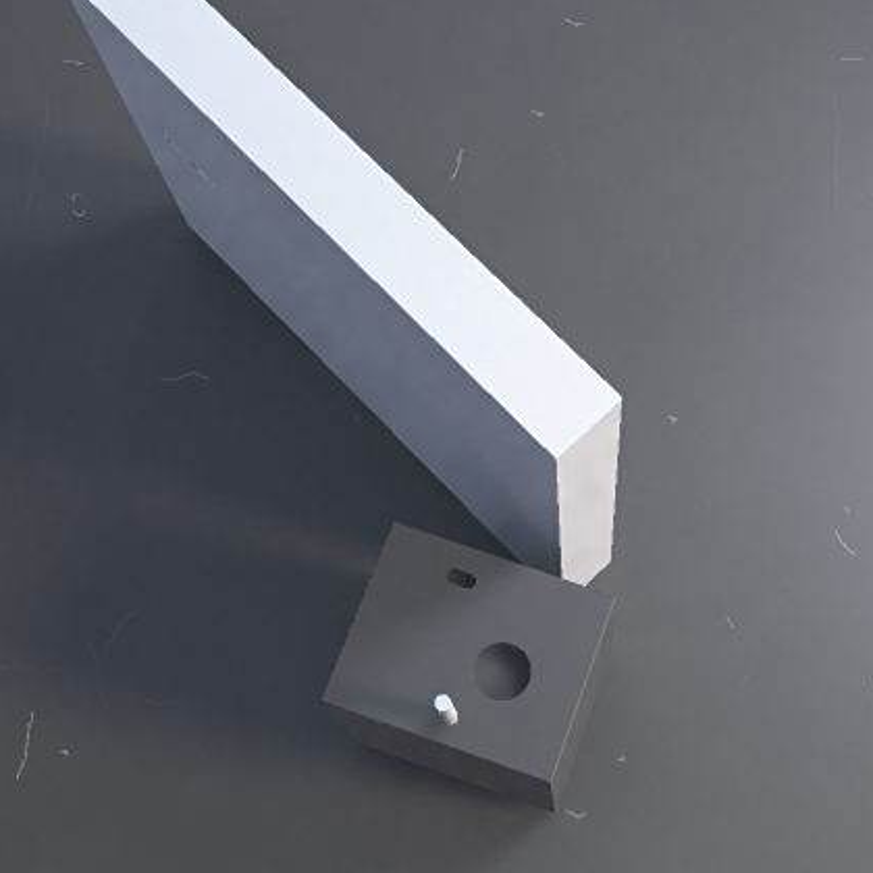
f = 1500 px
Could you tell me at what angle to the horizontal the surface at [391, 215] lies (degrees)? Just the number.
0

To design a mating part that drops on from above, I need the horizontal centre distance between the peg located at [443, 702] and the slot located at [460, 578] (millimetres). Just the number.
40

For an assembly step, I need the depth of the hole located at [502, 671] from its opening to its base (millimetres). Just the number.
6

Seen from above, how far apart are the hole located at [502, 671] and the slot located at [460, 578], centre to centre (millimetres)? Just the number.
30

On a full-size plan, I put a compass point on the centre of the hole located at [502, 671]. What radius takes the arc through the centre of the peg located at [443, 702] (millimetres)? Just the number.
19

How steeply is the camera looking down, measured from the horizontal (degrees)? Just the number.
69

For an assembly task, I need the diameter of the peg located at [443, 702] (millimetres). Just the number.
4

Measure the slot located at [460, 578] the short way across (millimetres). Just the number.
5

